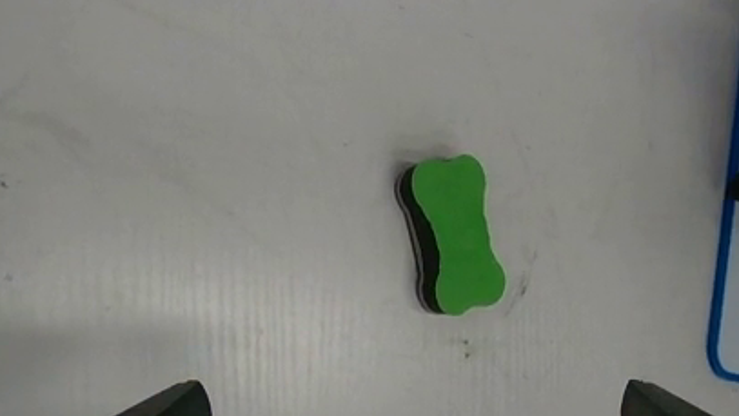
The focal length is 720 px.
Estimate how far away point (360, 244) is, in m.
0.32
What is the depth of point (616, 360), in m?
0.40
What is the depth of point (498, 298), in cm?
33.8
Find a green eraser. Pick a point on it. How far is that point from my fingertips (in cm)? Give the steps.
Where the fingertips would meet: at (412, 395), depth ~ 14.9 cm
Green eraser: at (453, 235), depth ~ 32.4 cm
Forward = object depth - fingertip depth = 32.4 - 14.9 = 17.5 cm
Right of the fingertips ~ 1.6 cm
Down from the fingertips ~ -5.2 cm
Straight-line distance = sqrt(forward**2 + right**2 + down**2) = sqrt(17.5**2 + 1.6**2 + (-5.2)**2) = 18.3 cm
